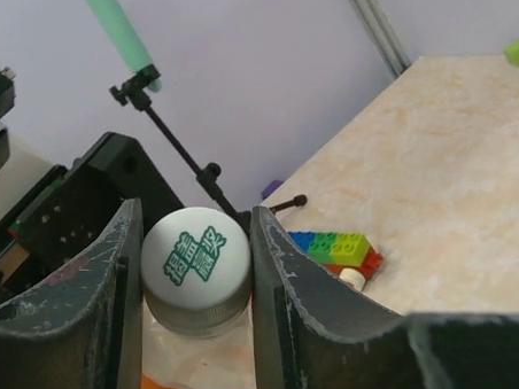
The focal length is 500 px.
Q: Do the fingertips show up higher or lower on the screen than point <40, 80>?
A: lower
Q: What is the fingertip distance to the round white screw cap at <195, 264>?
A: 28 mm
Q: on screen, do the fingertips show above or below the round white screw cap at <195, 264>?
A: above
